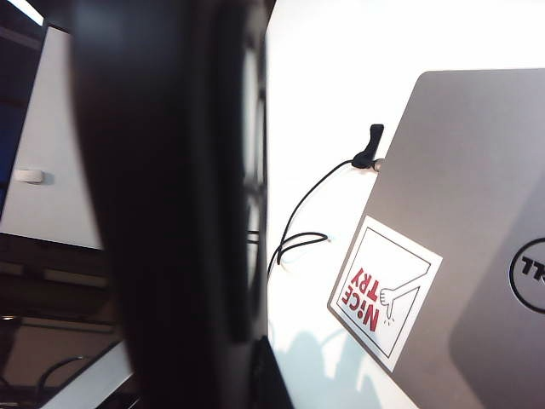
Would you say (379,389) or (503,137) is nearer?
(503,137)

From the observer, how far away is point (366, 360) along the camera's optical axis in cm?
33.1

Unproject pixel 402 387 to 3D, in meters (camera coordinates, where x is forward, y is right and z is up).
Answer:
(0.270, 0.087, -0.128)

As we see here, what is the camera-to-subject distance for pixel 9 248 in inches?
101.04

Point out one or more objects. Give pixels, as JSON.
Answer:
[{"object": "phone", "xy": [171, 204]}]

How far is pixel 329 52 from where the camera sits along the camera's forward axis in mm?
535

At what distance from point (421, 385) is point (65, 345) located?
12.170 feet

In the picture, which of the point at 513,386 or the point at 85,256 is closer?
the point at 513,386

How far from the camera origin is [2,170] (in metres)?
2.41

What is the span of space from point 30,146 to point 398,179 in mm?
2481

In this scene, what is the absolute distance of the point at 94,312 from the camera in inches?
136.61

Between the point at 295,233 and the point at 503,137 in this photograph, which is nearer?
the point at 503,137

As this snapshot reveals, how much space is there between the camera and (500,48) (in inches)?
11.49

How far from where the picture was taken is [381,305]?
30.5 cm

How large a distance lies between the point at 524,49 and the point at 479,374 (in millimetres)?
220

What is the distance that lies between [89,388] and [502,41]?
35.1cm

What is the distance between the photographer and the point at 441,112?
0.984ft

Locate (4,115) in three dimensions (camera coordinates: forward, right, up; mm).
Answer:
(2333, -1641, 528)
